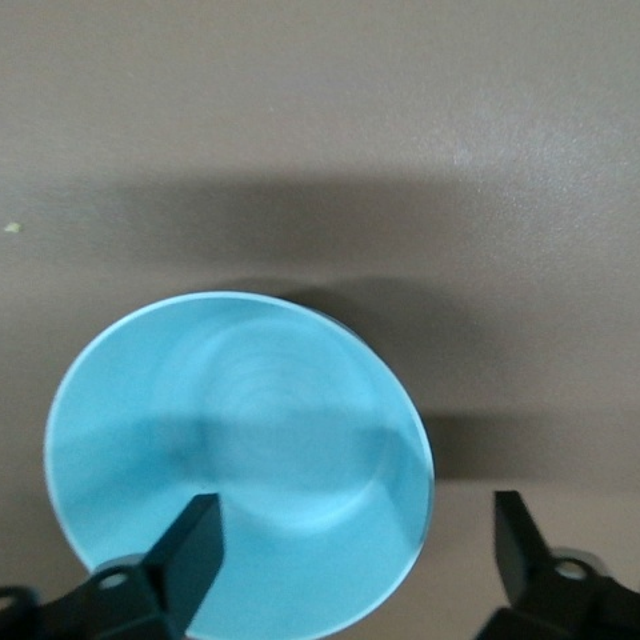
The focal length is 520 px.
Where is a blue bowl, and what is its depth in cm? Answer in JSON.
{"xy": [243, 396], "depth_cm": 20.2}
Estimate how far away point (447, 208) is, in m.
0.184
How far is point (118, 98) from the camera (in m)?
0.182
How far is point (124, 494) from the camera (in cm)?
18.9
